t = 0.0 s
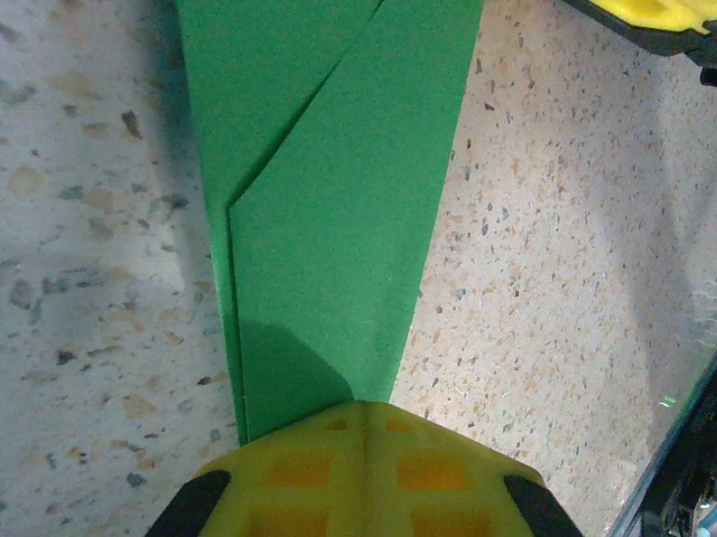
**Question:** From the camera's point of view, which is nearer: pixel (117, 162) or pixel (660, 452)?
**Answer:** Pixel (117, 162).

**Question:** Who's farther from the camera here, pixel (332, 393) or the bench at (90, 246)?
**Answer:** Pixel (332, 393) is further away.

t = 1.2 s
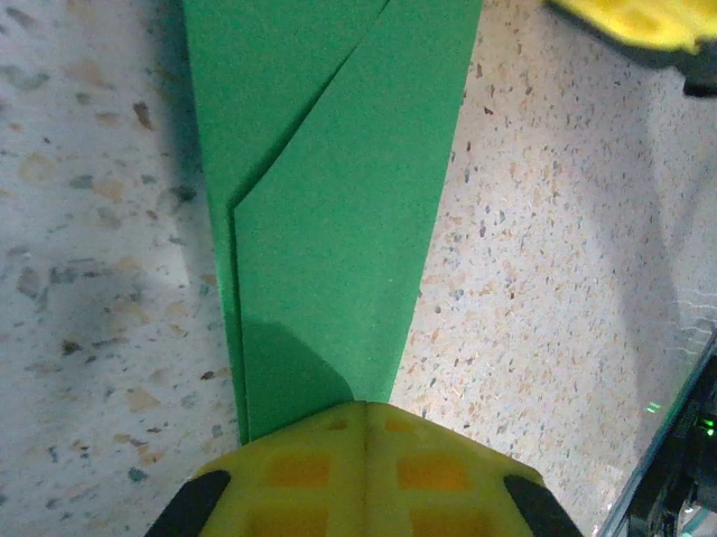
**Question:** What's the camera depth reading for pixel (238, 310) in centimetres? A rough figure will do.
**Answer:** Somewhere near 7 cm.

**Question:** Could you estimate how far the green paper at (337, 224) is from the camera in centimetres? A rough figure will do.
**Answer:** Somewhere near 8 cm.

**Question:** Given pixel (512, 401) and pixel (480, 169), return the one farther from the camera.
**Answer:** Pixel (512, 401), by depth.

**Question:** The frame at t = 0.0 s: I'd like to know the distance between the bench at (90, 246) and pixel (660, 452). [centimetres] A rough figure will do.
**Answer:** Around 33 cm, point to point.

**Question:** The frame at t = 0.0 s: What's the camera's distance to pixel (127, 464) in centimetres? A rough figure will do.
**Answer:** Close to 7 cm.

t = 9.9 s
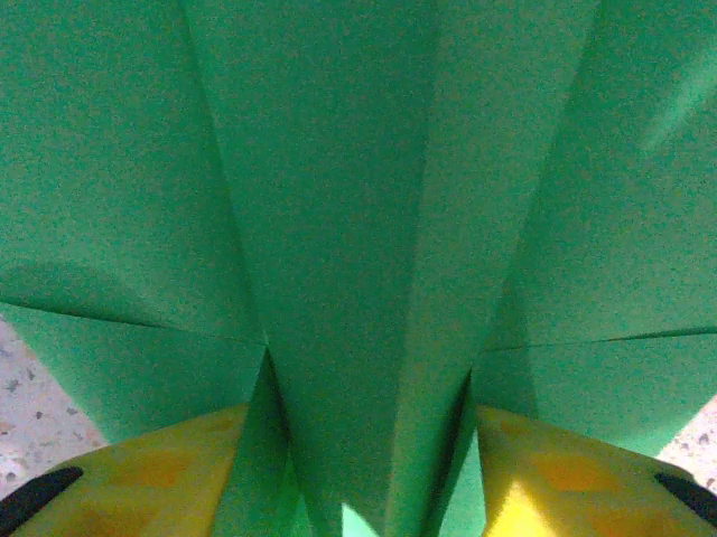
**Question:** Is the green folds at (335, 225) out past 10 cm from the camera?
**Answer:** No

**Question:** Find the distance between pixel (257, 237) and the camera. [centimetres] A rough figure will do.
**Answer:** Close to 7 cm.

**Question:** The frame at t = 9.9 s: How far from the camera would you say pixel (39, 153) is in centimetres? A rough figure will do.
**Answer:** 7 cm or so.

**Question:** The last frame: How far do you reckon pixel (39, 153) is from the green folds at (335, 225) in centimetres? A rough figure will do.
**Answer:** About 5 cm apart.

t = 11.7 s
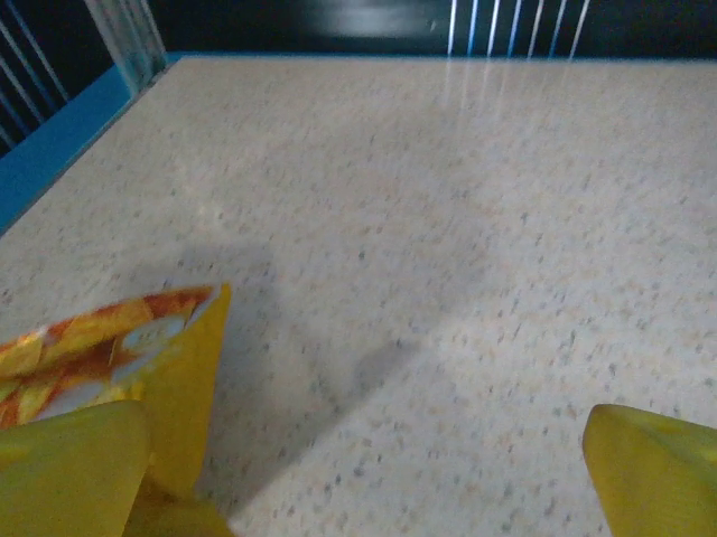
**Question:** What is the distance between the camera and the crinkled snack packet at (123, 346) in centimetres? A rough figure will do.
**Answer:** I'd estimate 15 cm.

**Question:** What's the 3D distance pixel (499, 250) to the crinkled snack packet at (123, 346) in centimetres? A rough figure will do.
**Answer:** ~18 cm

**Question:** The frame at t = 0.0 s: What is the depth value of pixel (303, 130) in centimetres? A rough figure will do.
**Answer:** Depth: 7 cm.

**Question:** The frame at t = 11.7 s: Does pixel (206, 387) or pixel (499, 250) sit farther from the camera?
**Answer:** That would be pixel (499, 250).

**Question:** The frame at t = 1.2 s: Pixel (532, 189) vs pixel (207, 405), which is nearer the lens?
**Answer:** The nearer one is pixel (207, 405).

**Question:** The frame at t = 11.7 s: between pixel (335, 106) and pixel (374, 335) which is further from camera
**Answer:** Farther: pixel (335, 106)

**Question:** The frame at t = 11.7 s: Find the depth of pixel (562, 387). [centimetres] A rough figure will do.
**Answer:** Approximately 18 cm.

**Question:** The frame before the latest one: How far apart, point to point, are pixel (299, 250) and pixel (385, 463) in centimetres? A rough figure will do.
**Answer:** They're about 4 cm apart.

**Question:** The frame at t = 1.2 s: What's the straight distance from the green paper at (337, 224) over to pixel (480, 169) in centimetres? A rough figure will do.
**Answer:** roughly 5 cm

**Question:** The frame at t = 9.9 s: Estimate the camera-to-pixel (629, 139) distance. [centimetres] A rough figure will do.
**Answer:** About 7 cm.

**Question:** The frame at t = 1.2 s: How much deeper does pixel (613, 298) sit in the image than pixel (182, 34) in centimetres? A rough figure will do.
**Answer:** Close to 13 cm.

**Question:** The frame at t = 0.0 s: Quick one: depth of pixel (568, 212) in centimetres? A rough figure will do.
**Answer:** Approximately 14 cm.

